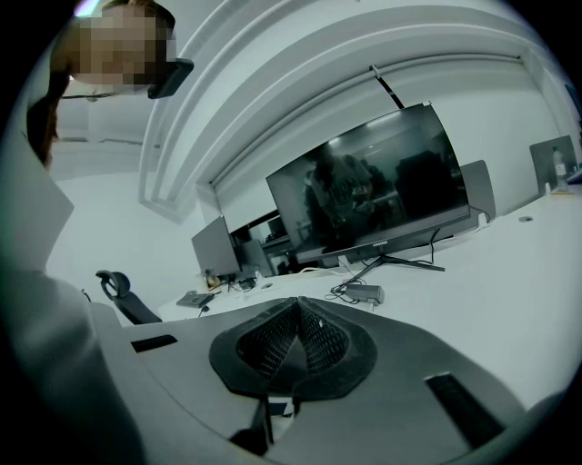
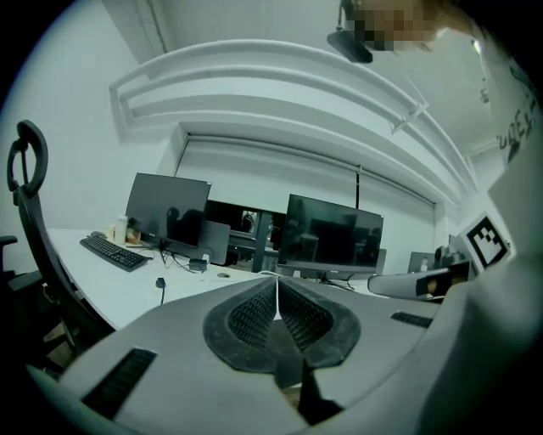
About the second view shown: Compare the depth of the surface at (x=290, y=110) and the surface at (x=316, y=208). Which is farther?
surface at (x=290, y=110)

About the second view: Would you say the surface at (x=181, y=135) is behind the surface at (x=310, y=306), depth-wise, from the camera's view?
yes

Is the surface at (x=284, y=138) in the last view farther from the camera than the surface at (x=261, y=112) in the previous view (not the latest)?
yes

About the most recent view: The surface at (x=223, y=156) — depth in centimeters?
103.0

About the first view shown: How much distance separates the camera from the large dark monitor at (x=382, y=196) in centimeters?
34.6

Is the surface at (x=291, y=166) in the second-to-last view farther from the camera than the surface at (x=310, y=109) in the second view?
no

